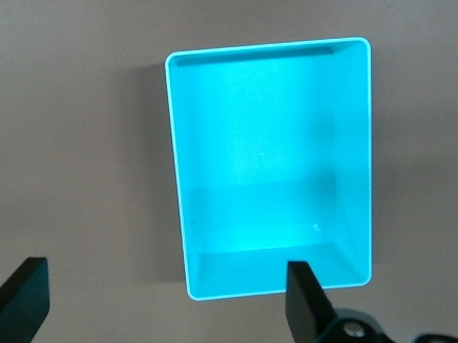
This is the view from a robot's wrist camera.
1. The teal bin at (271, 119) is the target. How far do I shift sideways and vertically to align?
right: 12.2 cm, then up: 1.2 cm
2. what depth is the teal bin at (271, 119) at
roughly 59.1 cm
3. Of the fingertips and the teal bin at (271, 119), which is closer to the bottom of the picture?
the fingertips
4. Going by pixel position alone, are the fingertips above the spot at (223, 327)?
yes
